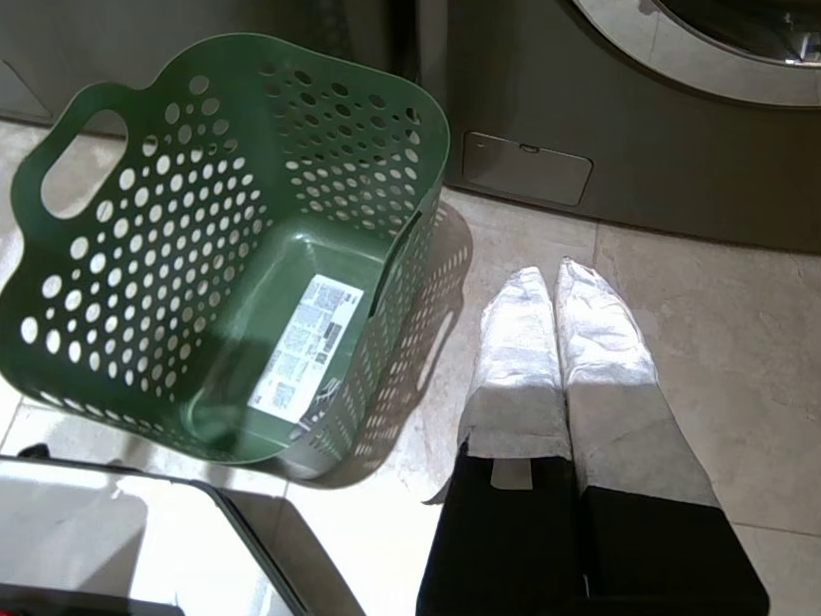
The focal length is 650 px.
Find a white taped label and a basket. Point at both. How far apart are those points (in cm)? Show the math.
White taped label: at (292, 376), depth ≈ 82.1 cm
Basket: at (203, 303), depth ≈ 77.4 cm
Difference across the image ≈ 13.0 cm
Depth difference = 82.1 - 77.4 = 4.7 cm
Distance = √(difference across the image² + depth difference²) = √(13.0² + 4.7²) = 13.8 cm
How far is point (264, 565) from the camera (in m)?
0.51
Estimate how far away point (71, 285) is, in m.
0.57
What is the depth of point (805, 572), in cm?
78.5
